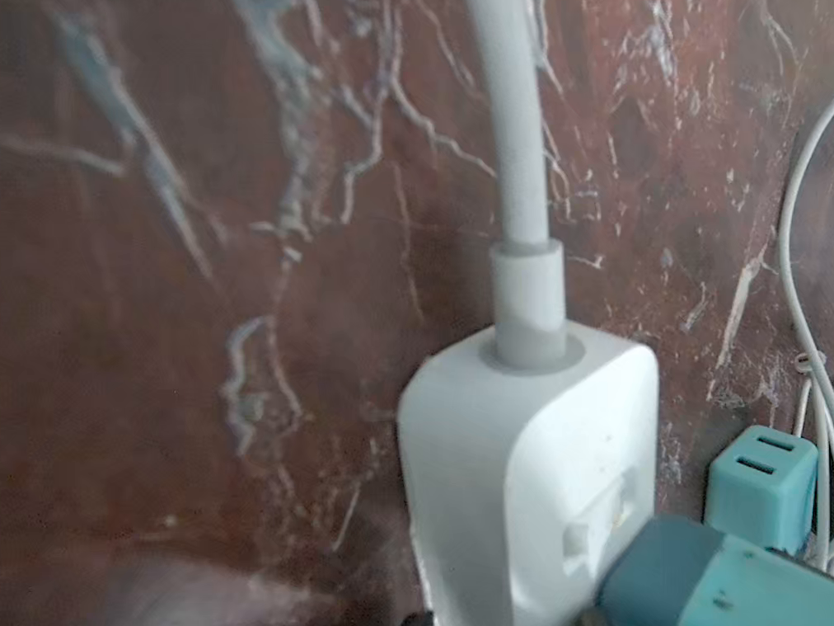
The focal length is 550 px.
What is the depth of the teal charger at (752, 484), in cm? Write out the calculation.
Real span: about 3.7 cm
Opposite edges: (709, 474), (812, 498)
Span in the image = sqrt((812 - 709)^2 + (498 - 474)^2) = 106 px
Depth = focal length * real span / span in the image = 550 * 3.7 / 106 = 19.2 cm
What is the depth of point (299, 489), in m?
0.080
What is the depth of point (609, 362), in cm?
8.7
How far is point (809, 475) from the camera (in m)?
0.193
